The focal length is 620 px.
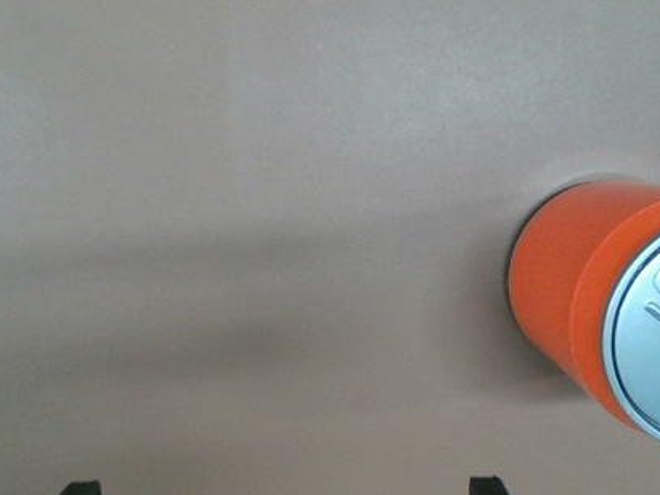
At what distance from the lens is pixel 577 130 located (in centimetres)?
57.4

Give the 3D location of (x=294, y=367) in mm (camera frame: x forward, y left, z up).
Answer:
(618, 35, -120)

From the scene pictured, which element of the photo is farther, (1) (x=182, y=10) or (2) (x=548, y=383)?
(2) (x=548, y=383)

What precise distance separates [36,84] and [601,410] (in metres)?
0.633

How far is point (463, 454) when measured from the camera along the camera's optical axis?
0.627 meters

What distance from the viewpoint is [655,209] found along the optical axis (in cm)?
41.5

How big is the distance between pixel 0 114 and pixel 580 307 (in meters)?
0.537

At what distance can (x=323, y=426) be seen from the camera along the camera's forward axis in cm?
62.7

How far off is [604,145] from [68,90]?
502 mm

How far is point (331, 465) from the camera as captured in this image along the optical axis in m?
0.633

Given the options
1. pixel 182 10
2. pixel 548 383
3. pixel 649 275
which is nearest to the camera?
pixel 649 275

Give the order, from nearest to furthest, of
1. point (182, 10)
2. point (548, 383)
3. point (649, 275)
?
point (649, 275) < point (182, 10) < point (548, 383)

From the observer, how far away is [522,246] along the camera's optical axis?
1.837 feet

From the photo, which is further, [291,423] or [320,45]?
[291,423]

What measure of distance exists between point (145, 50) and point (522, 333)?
447 millimetres

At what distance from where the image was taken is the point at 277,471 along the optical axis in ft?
2.085

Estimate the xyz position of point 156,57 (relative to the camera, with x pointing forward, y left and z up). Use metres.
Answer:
(0.575, 0.160, 0.175)

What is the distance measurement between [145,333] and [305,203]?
8.14 inches

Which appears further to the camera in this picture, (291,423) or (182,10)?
(291,423)

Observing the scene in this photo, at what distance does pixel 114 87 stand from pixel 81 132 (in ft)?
0.176

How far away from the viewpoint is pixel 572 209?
0.511m

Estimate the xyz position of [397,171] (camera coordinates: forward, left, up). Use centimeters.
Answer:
(58.5, -6.3, 7.1)

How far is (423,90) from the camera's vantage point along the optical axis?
0.573 metres
